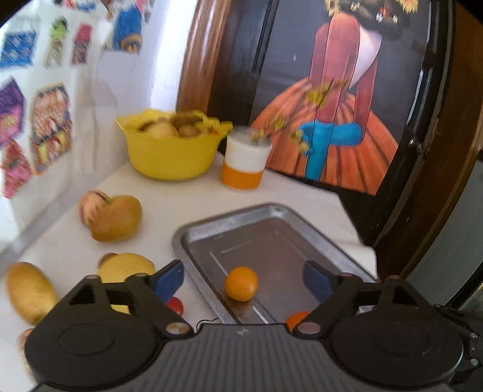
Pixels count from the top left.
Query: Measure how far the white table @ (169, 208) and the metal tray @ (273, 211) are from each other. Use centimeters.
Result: around 16.0 cm
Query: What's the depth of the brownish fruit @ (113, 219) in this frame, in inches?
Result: around 8.5 in
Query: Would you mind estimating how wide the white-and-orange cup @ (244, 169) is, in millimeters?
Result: around 73 mm
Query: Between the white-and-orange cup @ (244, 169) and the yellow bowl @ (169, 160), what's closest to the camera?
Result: the yellow bowl
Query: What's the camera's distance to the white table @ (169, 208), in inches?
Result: around 12.6 in
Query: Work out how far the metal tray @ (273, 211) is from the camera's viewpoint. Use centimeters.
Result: around 35.2 cm
